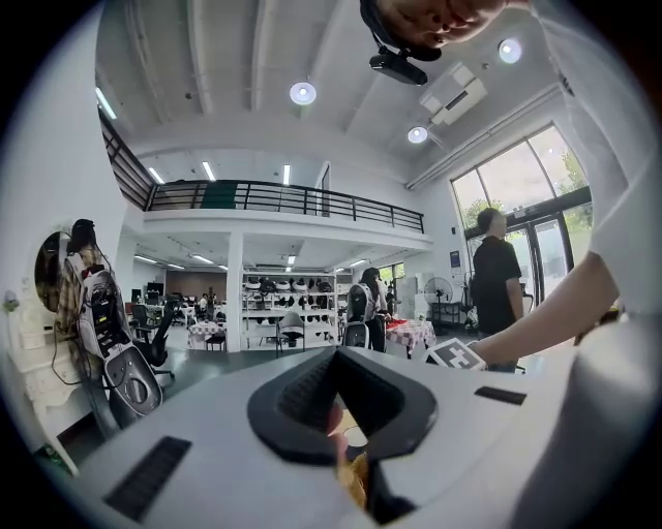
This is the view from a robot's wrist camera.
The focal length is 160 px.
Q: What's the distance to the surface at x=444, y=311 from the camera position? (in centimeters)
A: 366.0 centimeters.
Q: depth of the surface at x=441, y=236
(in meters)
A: 3.930 meters.
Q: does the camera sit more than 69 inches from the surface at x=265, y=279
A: Yes.
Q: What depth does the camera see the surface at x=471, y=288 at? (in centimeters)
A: 304.1 centimeters.
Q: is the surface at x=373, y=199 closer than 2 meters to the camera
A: No.
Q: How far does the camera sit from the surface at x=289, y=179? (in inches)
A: 187.8 inches.
